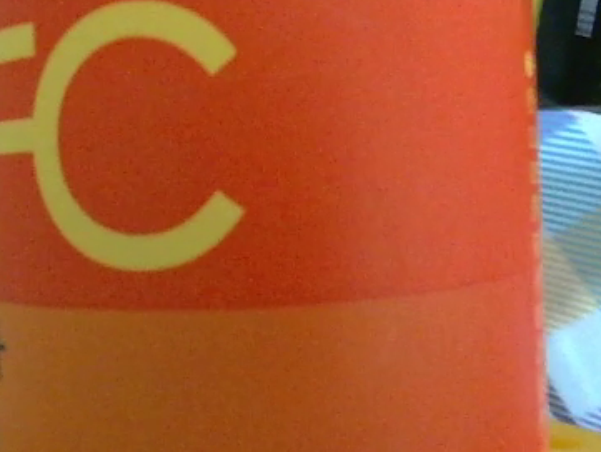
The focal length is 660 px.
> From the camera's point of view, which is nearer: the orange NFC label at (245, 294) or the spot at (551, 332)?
The orange NFC label at (245, 294) is nearer the lens.
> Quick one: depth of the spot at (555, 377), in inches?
The depth is 28.5in.
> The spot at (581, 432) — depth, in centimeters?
8.2cm, roughly.
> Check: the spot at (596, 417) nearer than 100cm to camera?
Yep
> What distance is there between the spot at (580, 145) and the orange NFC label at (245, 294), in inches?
My estimate is 28.0in.
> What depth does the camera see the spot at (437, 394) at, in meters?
It's about 0.047m away.
